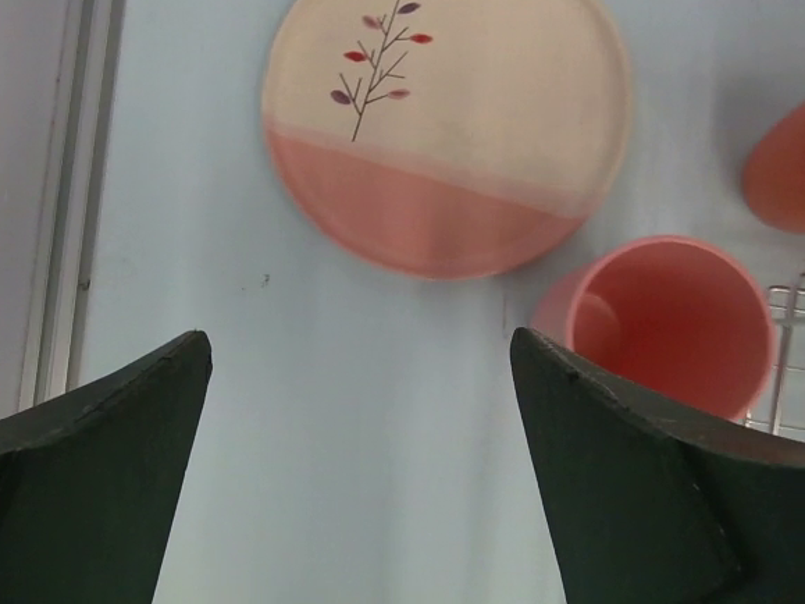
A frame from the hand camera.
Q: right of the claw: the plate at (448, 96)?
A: Yes.
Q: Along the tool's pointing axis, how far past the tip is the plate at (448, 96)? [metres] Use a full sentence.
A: Along the gripper's pointing direction, the plate at (448, 96) lies ahead of the fingertips by 0.201 metres.
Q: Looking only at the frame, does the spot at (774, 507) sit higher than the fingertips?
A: No.
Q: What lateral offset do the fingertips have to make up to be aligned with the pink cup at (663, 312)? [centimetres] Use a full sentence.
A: In the left-right direction, the pink cup at (663, 312) is displaced from the claw by 14.7 centimetres to the right.
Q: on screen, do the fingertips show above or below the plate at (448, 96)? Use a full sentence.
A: In the image, the fingertips are below the plate at (448, 96).
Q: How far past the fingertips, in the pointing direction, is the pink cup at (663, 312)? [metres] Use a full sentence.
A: In the pointing direction, the distance still to close between the jaws and the pink cup at (663, 312) is 0.072 metres.
